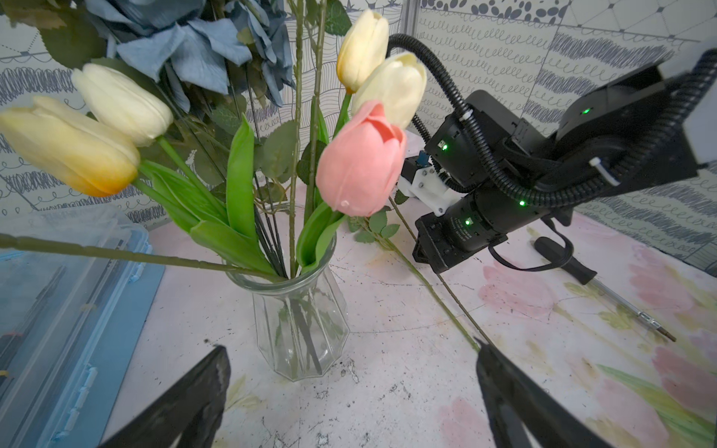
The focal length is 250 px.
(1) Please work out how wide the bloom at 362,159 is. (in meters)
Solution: 0.039 meters
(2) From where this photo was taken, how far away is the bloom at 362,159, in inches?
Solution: 3.6 inches
